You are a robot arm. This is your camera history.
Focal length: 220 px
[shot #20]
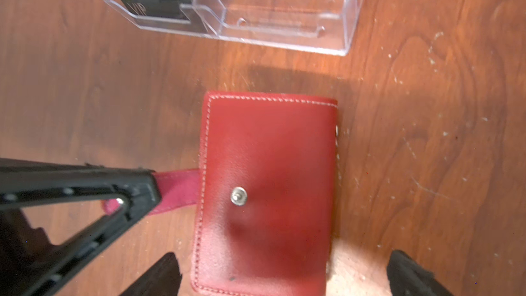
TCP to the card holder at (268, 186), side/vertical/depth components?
left: 0.7 centimeters, up: 1.6 centimeters and forward: 3.0 centimeters
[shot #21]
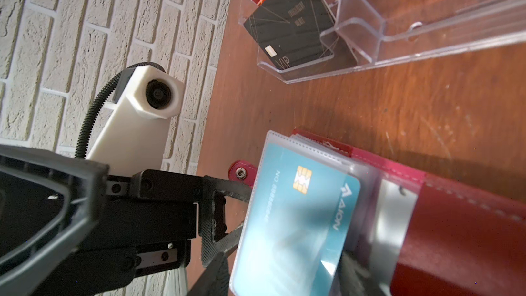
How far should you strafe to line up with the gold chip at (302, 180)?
right: 1.1 centimeters
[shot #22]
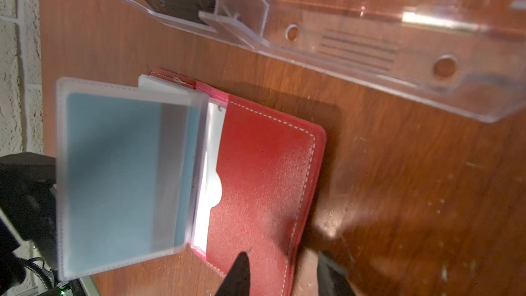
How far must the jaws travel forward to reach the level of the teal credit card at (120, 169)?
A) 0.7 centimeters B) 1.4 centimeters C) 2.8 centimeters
C
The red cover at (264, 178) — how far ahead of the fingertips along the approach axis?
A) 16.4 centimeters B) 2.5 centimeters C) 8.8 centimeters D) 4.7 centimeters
B
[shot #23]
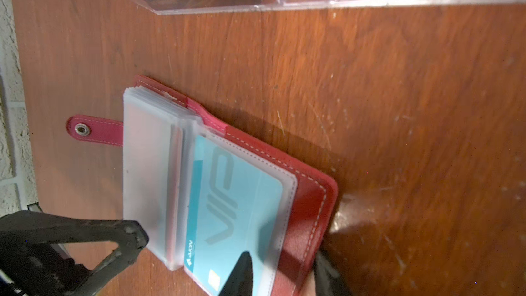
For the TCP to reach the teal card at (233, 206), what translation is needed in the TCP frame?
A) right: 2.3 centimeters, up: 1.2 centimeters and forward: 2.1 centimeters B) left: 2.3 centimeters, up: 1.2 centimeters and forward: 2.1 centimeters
B
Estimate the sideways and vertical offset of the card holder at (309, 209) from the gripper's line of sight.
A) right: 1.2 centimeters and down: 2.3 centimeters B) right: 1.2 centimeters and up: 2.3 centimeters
B
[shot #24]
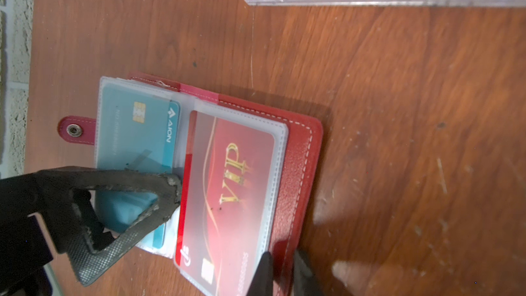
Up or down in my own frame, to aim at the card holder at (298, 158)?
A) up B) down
A
